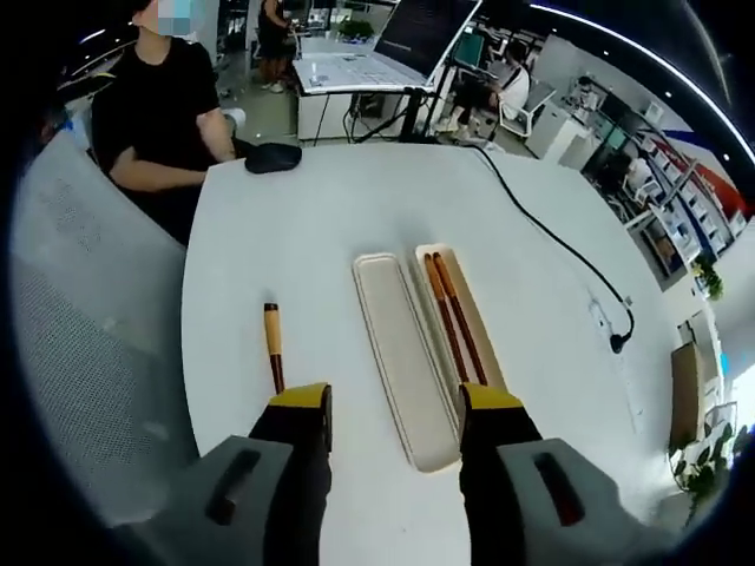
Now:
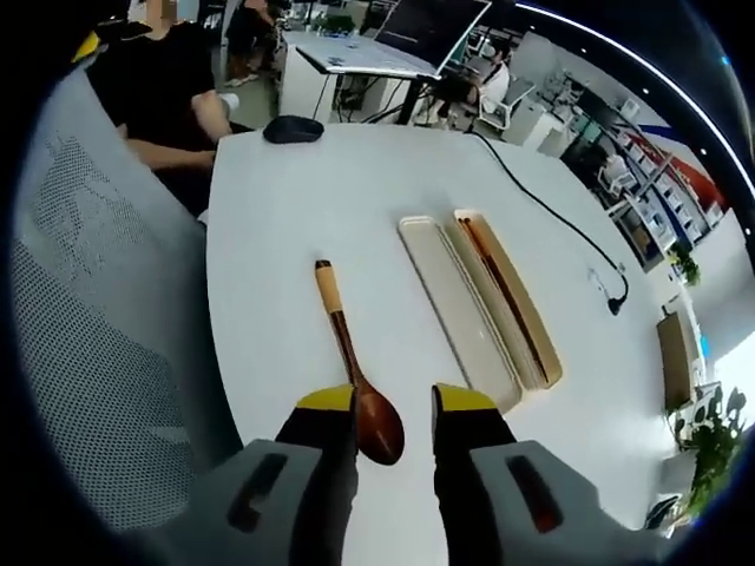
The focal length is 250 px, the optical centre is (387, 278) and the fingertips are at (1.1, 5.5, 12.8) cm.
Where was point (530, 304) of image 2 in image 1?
[490, 352]
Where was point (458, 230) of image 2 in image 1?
[417, 269]
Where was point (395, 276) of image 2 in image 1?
[342, 318]
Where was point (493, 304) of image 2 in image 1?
[442, 351]
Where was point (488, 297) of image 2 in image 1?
[439, 342]
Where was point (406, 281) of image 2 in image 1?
[352, 324]
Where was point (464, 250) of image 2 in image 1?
[421, 290]
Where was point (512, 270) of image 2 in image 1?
[475, 312]
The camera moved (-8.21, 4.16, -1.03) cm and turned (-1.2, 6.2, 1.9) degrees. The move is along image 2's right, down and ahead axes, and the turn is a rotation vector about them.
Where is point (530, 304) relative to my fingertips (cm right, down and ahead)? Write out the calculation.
Same point in image 1: (490, 352)
Lens distortion: too large to triangulate
Depth ≈ 25.6 cm
Right of the camera ≈ 16.6 cm
Down from the camera ≈ 3.1 cm
Offset = (right, down, depth) - fingertips = (16.6, 3.1, 25.6) - (1.1, 5.5, 12.8) = (15.5, -2.4, 12.8) cm
Between the fingers? no
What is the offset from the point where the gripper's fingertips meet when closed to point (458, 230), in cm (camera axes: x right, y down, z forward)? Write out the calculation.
Same point in image 1: (417, 269)
Lens distortion: small
Without the rotation = (417, 269) rotated by (1.2, -6.2, -1.9) degrees = (389, 263)
Shift in x = 389 - 458 = -69 px
Pixels from centre = 389 - 387 = 2 px
Depth = (focal length * move right - pixels from centre * move ahead) / shift = (250 * (-8.21) - 2 * (-1.03)) / (-69) = (-2052.5 - (-2.06)) / (-69) = -2050.44 / (-69) = 29.7 cm
Right of the camera ≈ 8.8 cm
Down from the camera ≈ -5.9 cm
Offset = (right, down, depth) - fingertips = (8.8, -5.9, 29.7) - (1.1, 5.5, 12.8) = (7.7, -11.4, 16.9) cm
Between the fingers? no
